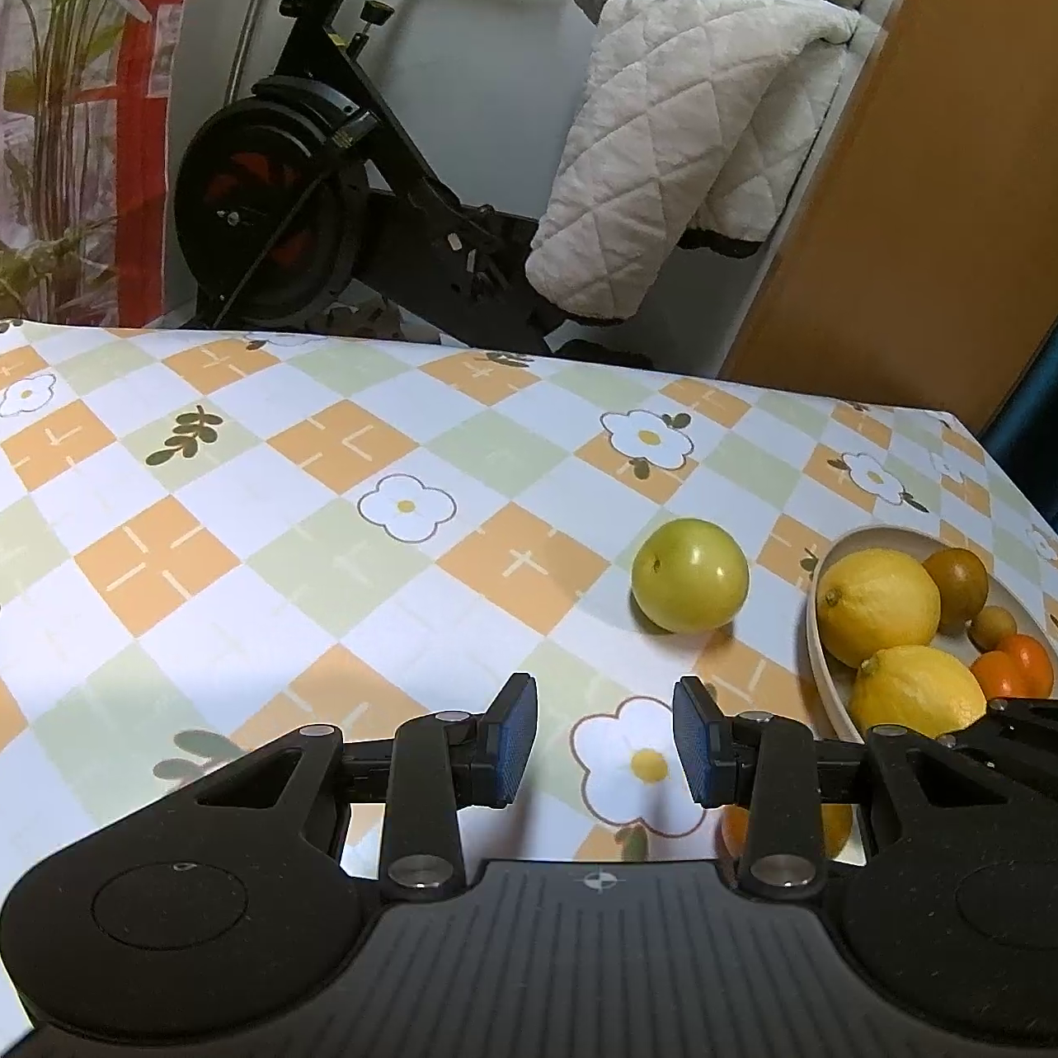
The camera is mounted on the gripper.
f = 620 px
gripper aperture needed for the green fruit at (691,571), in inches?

roughly 1.8in

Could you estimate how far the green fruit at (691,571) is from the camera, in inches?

Its depth is about 9.1in.

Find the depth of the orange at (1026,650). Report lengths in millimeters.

That's 267mm.

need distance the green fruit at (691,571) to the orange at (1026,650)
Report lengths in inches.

approx 7.9in

